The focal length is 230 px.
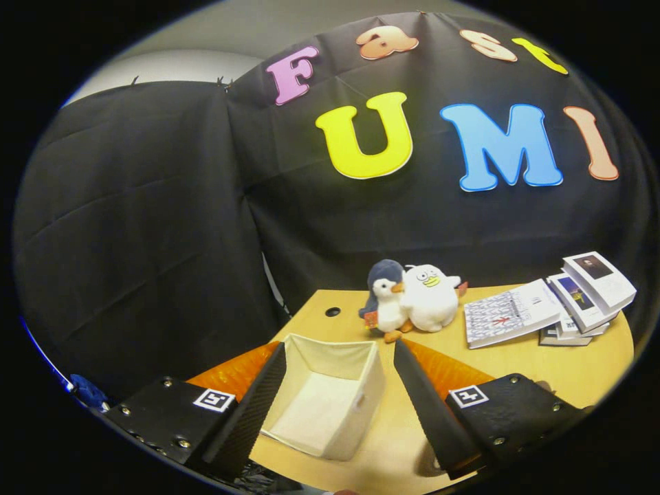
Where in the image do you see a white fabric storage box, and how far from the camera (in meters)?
[328,402], 0.379 meters

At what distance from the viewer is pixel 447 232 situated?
2.052 ft

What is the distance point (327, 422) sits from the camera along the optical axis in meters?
0.329

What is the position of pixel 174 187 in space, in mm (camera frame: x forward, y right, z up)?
(649, -565, 255)

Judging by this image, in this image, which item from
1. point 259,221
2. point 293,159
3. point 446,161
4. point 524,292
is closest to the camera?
point 524,292

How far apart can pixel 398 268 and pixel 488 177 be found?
1.323 feet

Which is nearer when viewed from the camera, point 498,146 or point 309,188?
point 498,146

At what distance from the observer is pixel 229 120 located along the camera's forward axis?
814mm

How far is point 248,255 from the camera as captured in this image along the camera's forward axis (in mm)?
961

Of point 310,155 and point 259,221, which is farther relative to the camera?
point 259,221

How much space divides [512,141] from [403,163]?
36.0 centimetres

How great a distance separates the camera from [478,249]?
1.928ft

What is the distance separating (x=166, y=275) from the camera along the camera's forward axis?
0.644 metres

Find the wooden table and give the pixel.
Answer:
[533, 371]

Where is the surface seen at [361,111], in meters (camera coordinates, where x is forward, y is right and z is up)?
(0.605, 0.095, 0.513)

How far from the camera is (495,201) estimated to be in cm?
50.9

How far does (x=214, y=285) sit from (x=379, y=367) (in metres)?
0.729

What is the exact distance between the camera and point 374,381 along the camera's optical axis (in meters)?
0.321

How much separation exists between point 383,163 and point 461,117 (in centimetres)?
30.7
